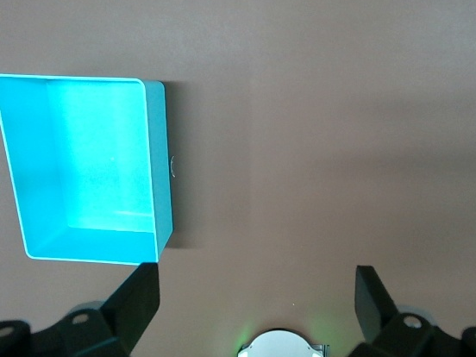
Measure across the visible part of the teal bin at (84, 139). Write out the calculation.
True size ≈ 32.8 cm
Edge pixels: (86, 78), (86, 260)
Size in the image = 260 − 78 = 182 px
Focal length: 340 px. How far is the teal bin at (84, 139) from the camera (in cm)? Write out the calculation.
Distance from the camera = focal length × true size / size in the image = 340 × 32.8 / 182 = 61.3 cm
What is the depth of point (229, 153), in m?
0.625
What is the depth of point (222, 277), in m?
0.697
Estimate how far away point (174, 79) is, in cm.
59.4
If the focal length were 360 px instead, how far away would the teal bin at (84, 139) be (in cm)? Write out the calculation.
Distance from the camera = focal length × true size / size in the image = 360 × 32.8 / 182 = 64.9 cm
